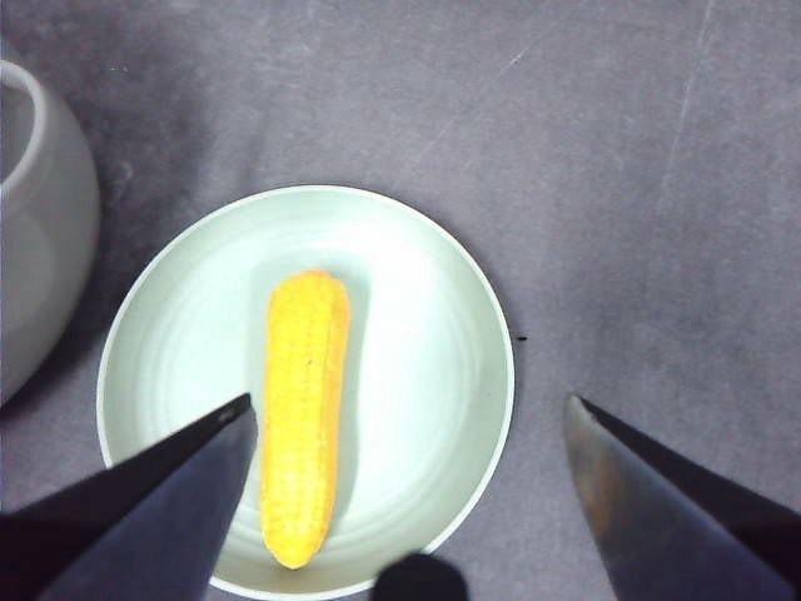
How long is the corn please? [inches] Just the number.
5
Compare the depth of the corn and the plate; which is closer to the camera?
corn
